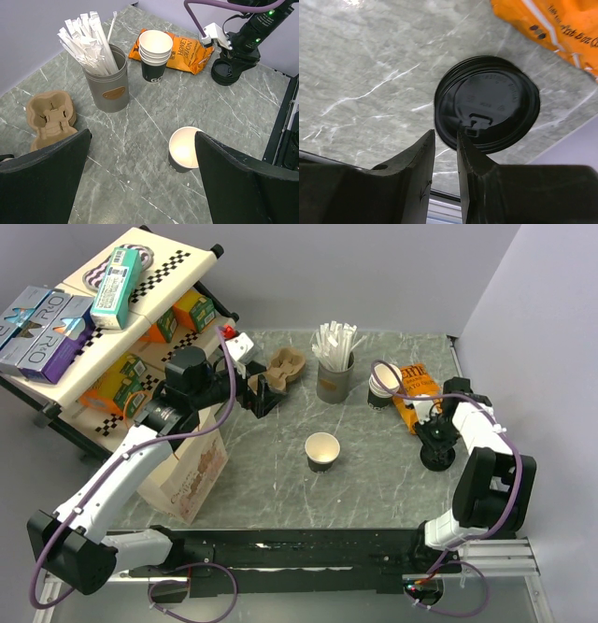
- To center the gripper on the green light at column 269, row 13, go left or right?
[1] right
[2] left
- [1] right
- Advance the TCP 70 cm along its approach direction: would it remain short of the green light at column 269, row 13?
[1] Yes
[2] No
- [2] No
